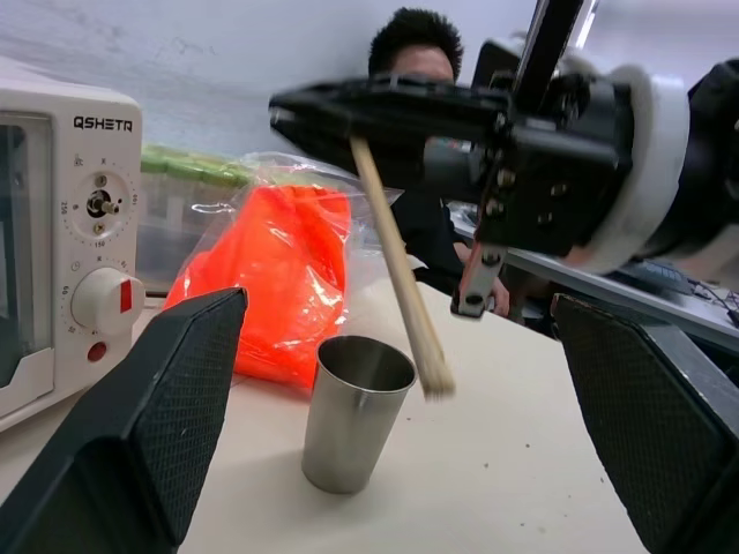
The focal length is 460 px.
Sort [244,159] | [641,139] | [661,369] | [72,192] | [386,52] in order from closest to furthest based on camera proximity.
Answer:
[661,369], [641,139], [72,192], [244,159], [386,52]

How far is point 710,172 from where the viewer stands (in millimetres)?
122

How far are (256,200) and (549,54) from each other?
0.305 metres

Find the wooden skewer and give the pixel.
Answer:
[398, 271]

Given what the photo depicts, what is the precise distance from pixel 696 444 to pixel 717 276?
0.101m

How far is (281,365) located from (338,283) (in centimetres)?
8.9

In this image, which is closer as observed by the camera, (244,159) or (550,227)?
(550,227)

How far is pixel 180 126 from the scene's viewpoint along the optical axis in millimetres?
665

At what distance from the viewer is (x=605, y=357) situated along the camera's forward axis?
8.1 centimetres

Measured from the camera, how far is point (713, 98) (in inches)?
4.69

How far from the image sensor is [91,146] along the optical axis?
0.225 m

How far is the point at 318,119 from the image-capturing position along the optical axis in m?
0.135

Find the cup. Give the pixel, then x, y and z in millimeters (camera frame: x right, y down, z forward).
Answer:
(352, 409), at (-7, 71, 253)

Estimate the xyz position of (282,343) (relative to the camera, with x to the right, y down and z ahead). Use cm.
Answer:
(-6.5, 4.8, 35.1)

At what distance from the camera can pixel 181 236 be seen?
43.8 cm

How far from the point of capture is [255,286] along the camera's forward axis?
0.360 m

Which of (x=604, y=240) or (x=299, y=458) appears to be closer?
(x=604, y=240)

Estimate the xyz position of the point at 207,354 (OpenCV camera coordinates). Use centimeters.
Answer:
(-2.7, 1.3, 7.8)

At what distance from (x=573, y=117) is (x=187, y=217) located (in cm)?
38.8
